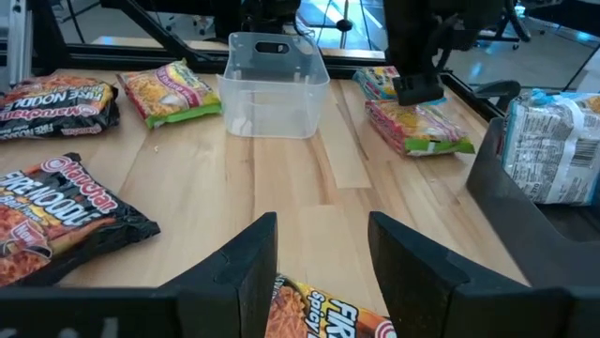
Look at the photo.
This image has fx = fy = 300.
I need the distance between the fingertips and the black Fire Noodle packet at (322, 314). Give it in centimetres.
Around 11.6 cm
